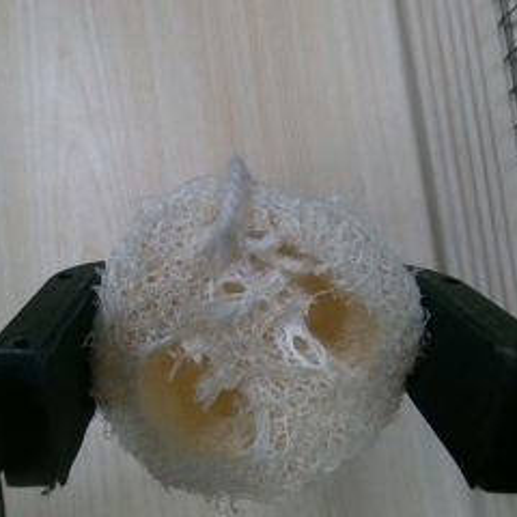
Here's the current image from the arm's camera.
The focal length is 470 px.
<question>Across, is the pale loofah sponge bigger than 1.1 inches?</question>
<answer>yes</answer>
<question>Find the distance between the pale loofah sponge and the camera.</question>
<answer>2.8 inches</answer>
